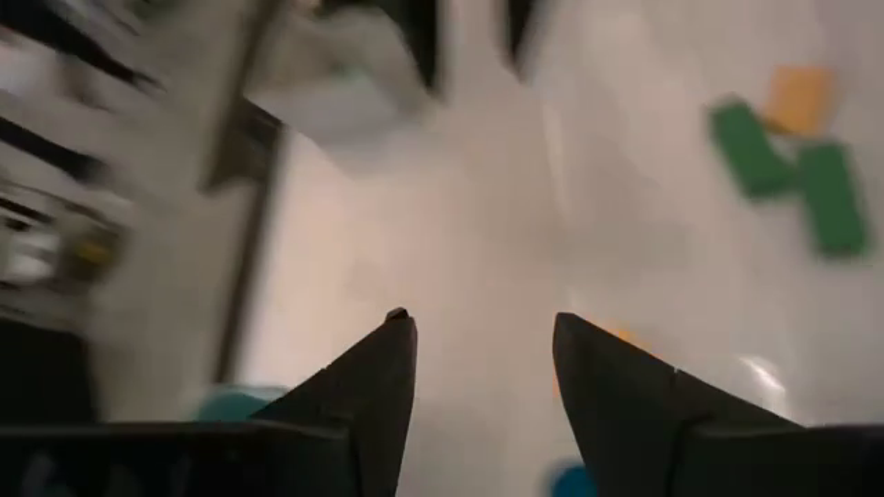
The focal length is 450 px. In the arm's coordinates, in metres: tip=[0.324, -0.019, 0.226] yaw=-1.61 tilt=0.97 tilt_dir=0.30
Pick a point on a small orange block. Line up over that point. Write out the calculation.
Small orange block: pixel (803, 84)
Going straight down, the gripper lands at: (617, 447)
Offset right in the picture ~ 0.170 m
Offset up in the picture ~ 0.218 m
Picture right, in the arm's axes = (cos(yaw), sin(yaw)) = (cos(-1.61), sin(-1.61)) = (-0.039, -0.999)
Picture up, in the arm's axes = (-sin(yaw), cos(yaw)) = (0.999, -0.039)
Move = offset right * picture right + offset up * picture up = 0.170 * (-0.039, -0.999) + 0.218 * (0.999, -0.039) = (0.211, -0.178) m
New position = tip + move = (0.324, -0.019) + (0.211, -0.178) = (0.535, -0.197) m
Distance to move = sqrt(0.211**2 + (-0.178)**2) = 0.276 m
Already lined up (within 0.02 m)? 0.276 >= 0.02, so no
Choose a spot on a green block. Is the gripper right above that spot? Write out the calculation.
Green block: pixel (760, 167)
Going straight down, the gripper lands at: (617, 447)
Offset right in the picture ~ 0.125 m
Offset up in the picture ~ 0.159 m
Picture right, in the arm's axes = (cos(yaw), sin(yaw)) = (cos(-1.61), sin(-1.61)) = (-0.039, -0.999)
Picture up, in the arm's axes = (-sin(yaw), cos(yaw)) = (0.999, -0.039)
Move = offset right * picture right + offset up * picture up = 0.125 * (-0.039, -0.999) + 0.159 * (0.999, -0.039) = (0.154, -0.131) m
New position = tip + move = (0.324, -0.019) + (0.154, -0.131) = (0.478, -0.150) m
Distance to move = sqrt(0.154**2 + (-0.131)**2) = 0.202 m
Lined up (within 0.02 m)? 0.202 >= 0.02, so no
